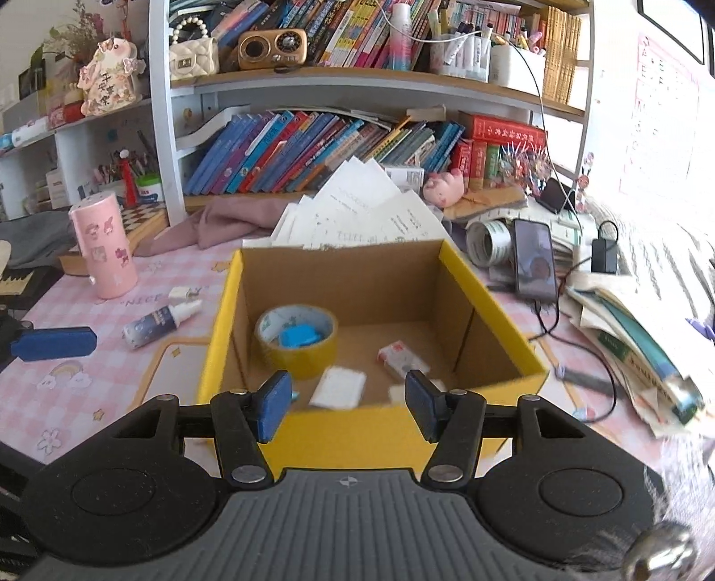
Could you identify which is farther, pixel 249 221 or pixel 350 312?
pixel 249 221

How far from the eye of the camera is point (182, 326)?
0.407m

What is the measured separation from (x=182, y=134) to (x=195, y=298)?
1.654 feet

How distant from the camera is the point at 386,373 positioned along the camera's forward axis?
0.353 meters

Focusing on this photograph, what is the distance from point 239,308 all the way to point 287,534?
0.960 ft

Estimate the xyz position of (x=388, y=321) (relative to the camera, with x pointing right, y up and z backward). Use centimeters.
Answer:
(5.3, -2.9, -42.1)

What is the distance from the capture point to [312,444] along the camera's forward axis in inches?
7.93

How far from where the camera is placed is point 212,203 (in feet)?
2.087

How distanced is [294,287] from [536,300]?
0.372m

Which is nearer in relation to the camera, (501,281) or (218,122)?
(501,281)

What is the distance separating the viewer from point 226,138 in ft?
2.167

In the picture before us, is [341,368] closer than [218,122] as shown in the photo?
Yes

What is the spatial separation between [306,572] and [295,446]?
18.0 cm

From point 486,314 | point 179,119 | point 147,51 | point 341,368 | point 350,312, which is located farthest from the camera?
point 179,119

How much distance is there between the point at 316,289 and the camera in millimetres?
379

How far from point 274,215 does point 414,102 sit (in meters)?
0.491

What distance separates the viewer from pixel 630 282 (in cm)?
44.4

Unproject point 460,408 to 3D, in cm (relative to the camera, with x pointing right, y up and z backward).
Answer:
(3.2, -3.1, -8.6)

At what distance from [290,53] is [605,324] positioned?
71.0 cm

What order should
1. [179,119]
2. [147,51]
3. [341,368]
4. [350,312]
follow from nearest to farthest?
[341,368]
[350,312]
[147,51]
[179,119]

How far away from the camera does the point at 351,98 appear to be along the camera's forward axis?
2.474 feet

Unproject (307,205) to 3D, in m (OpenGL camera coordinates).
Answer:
(-0.073, 0.174, -0.610)

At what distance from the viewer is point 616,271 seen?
47.3 centimetres
